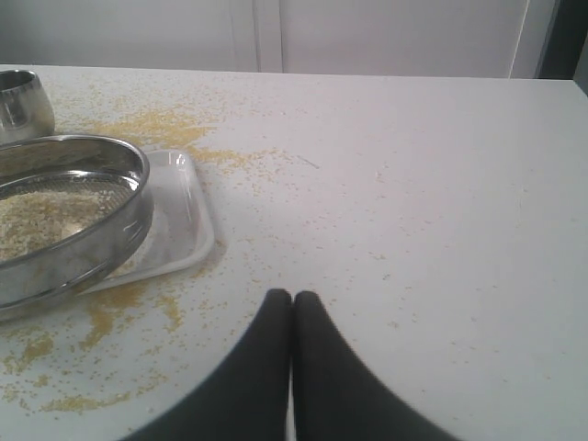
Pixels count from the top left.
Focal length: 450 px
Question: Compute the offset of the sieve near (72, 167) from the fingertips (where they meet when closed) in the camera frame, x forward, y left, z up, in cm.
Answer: 33.2, 21.8, 6.6

